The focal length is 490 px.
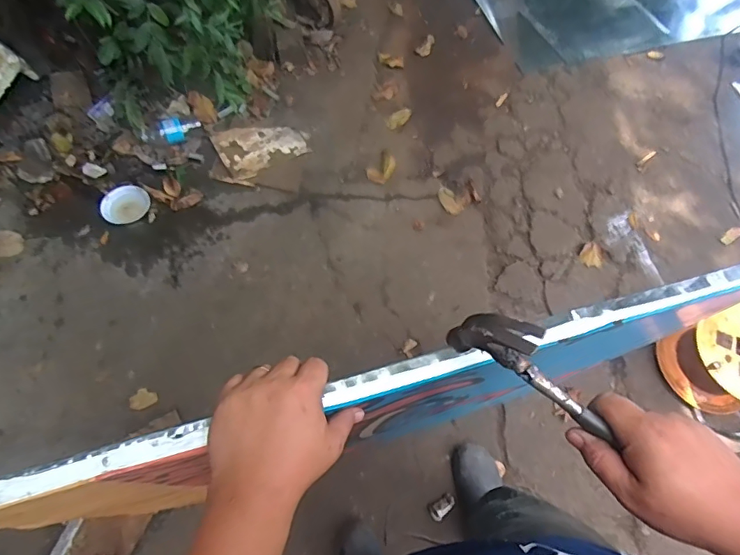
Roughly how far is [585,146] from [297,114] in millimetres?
1067

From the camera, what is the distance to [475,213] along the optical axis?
1667 mm

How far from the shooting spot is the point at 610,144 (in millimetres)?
1825

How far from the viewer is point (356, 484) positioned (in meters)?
1.238

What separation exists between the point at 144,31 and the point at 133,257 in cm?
63.8

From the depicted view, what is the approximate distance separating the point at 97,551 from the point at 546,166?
178.5 cm

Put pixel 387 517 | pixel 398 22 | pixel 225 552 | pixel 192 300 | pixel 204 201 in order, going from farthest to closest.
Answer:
pixel 398 22
pixel 204 201
pixel 192 300
pixel 387 517
pixel 225 552

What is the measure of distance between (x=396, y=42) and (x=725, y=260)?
1.456m

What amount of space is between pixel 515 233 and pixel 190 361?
1.095m

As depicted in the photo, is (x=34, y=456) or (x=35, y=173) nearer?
(x=34, y=456)

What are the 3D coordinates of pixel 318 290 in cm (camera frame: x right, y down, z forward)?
(-15.7, 3.9, 146.4)

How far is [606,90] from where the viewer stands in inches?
77.26

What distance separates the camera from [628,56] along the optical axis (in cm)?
206.2

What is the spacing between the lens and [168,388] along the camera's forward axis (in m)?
1.315

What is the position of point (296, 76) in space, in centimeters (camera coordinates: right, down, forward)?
(-28.5, -77.1, 185.4)

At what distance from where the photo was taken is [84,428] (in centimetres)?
126.6

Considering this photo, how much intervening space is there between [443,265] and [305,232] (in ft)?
1.510

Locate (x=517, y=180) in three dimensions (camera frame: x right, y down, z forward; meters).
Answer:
(0.523, -0.343, 1.732)

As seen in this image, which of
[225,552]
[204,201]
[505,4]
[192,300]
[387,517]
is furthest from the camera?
[505,4]

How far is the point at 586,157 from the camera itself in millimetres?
1783

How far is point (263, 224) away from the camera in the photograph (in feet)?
5.139

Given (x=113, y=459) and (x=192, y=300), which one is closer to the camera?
(x=113, y=459)
